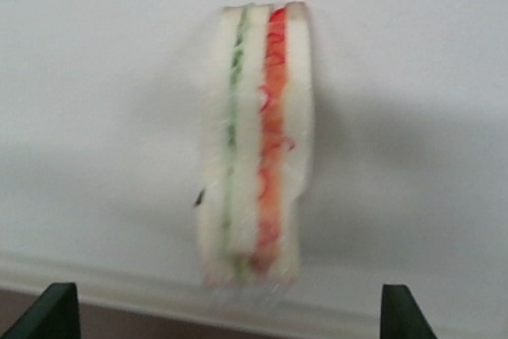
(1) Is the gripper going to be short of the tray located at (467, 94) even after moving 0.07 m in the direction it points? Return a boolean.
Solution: true
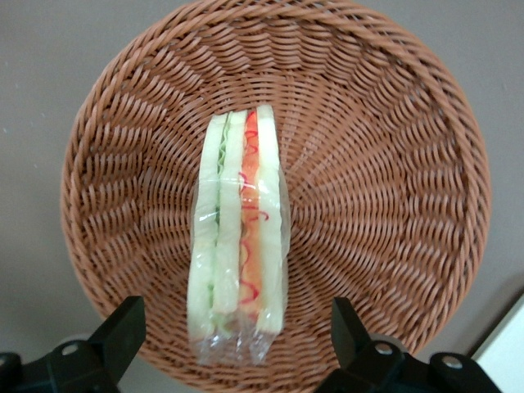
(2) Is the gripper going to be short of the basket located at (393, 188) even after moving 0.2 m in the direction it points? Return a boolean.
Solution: false
